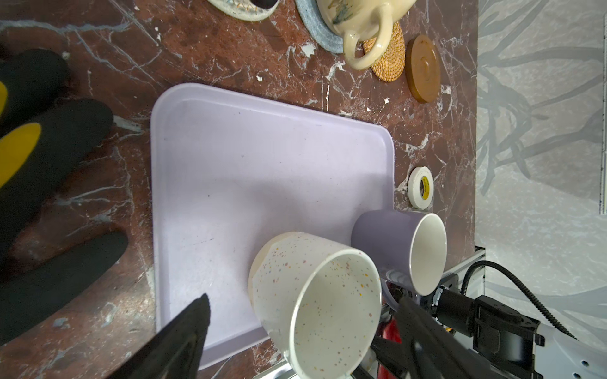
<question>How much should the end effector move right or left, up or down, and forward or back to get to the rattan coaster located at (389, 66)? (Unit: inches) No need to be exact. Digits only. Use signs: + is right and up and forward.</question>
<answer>(6, 4, 12)</answer>
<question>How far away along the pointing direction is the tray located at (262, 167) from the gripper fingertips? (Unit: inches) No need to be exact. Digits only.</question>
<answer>6</answer>
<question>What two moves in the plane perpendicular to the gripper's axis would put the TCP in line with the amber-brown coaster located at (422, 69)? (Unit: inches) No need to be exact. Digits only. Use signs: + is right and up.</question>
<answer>(9, 4)</answer>
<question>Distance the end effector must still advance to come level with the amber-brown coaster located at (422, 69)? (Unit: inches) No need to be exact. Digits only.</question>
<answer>15</answer>
